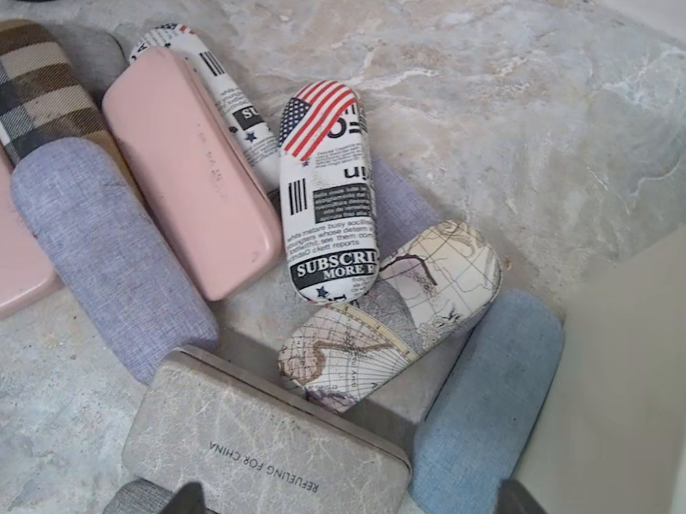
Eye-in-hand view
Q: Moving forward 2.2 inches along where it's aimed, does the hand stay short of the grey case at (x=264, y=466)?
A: Yes.
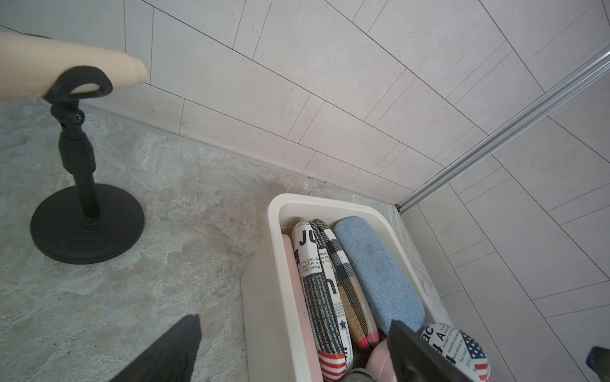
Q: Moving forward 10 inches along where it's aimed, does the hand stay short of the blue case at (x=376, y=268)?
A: No.
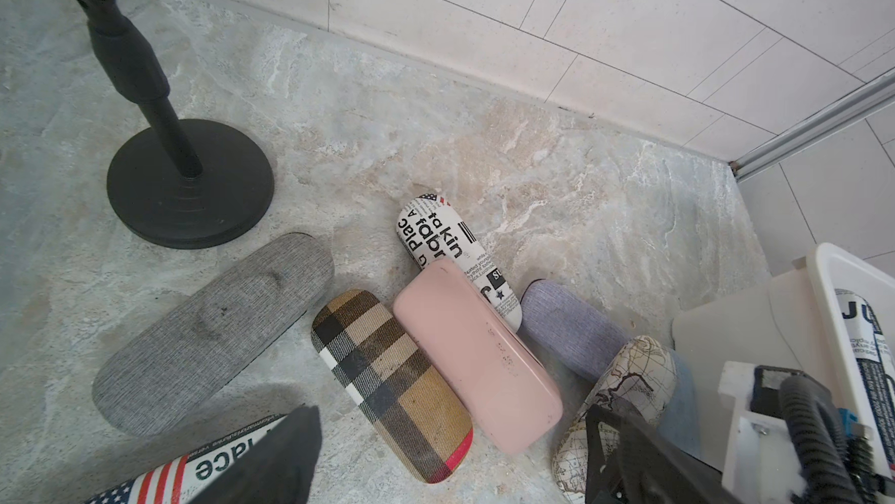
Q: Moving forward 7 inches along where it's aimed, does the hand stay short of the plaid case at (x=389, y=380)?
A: No.
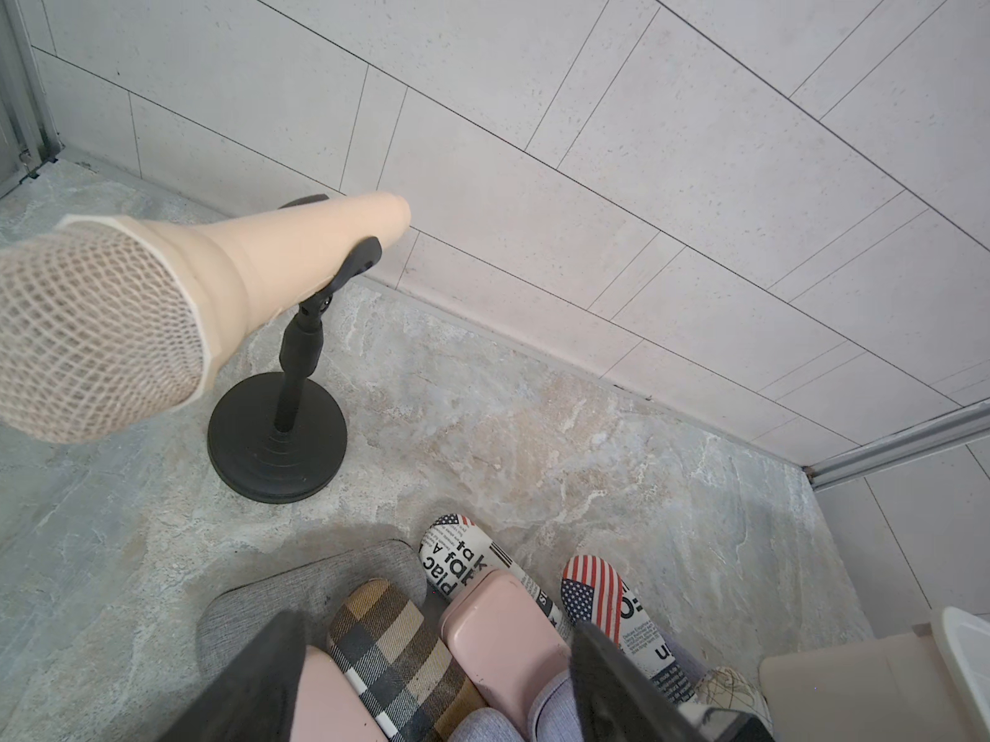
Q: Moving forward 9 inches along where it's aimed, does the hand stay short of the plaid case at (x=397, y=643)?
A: No.
